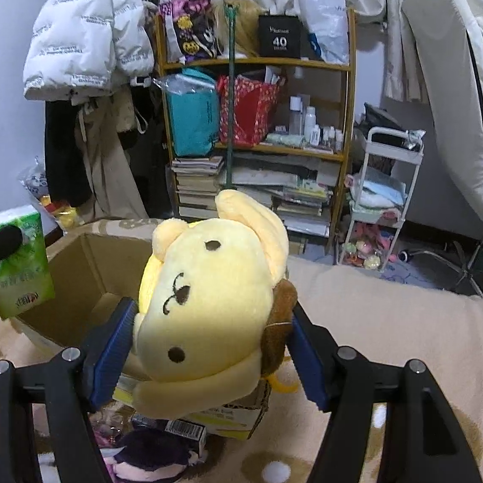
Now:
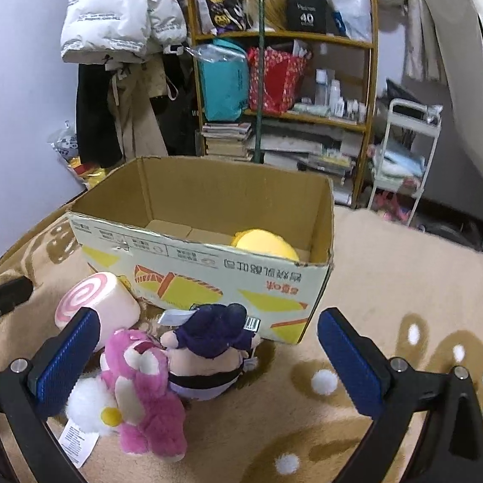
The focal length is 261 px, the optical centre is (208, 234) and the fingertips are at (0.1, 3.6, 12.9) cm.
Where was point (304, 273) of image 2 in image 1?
[235, 412]
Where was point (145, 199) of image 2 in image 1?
[95, 277]
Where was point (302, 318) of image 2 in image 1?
[245, 429]
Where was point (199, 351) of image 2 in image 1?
[139, 466]
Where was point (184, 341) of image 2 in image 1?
[124, 460]
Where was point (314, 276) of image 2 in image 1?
[247, 414]
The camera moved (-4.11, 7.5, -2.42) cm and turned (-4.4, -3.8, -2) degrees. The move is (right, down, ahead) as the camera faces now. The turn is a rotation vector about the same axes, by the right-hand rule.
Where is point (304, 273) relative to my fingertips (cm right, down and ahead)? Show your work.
Match in image 1: (235, 412)
Lens distortion: too large to triangulate
Estimated depth ≈ 16.5 cm
Right of the camera ≈ 6.4 cm
Down from the camera ≈ 2.6 cm
Offset = (right, down, depth) - fingertips = (6.4, 2.6, 16.5) - (0.1, 3.6, 12.9) = (6.3, -1.0, 3.6) cm
Would the fingertips close on that exact spot? no
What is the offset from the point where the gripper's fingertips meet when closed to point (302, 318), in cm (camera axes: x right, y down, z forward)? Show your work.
Match in image 1: (245, 429)
Lens distortion: too large to triangulate
Estimated depth ≈ 19.6 cm
Right of the camera ≈ 7.7 cm
Down from the camera ≈ 6.8 cm
Offset = (right, down, depth) - fingertips = (7.7, 6.8, 19.6) - (0.1, 3.6, 12.9) = (7.6, 3.2, 6.7) cm
Would the fingertips close on that exact spot? no
